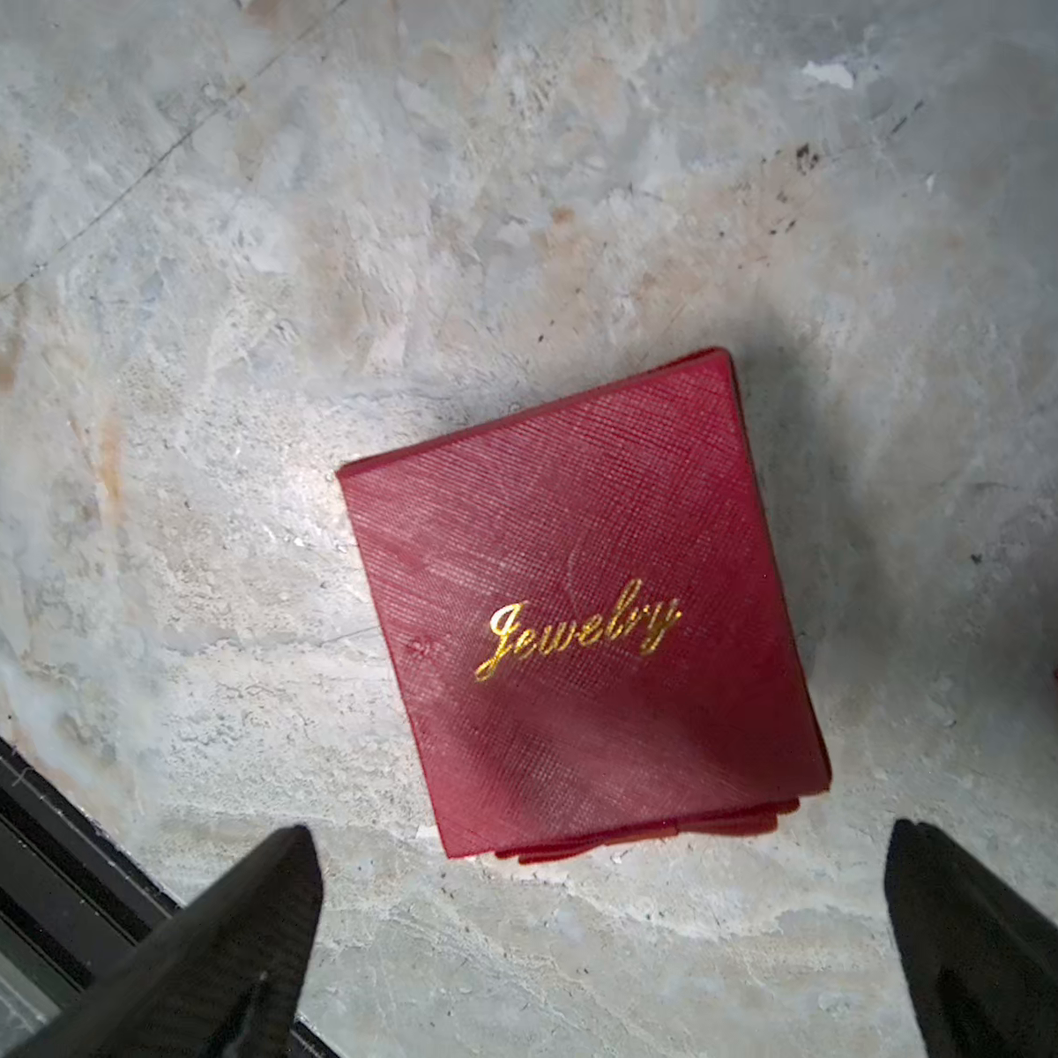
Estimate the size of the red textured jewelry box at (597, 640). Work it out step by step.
Real span: about 8.7 cm
Opposite edges: (532, 409), (653, 835)
Span in the image = sqrt((653 - 532)^2 + (835 - 409)^2) = 443 px
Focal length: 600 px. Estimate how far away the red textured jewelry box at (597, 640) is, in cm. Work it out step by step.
Depth = focal length * real span / span in the image = 600 * 8.7 / 443 = 11.8 cm
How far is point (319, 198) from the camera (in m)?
0.153
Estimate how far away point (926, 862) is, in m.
0.087
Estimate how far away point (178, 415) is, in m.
0.167
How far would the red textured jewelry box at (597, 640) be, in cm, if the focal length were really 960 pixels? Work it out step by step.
Depth = focal length * real span / span in the image = 960 * 8.7 / 443 = 18.9 cm
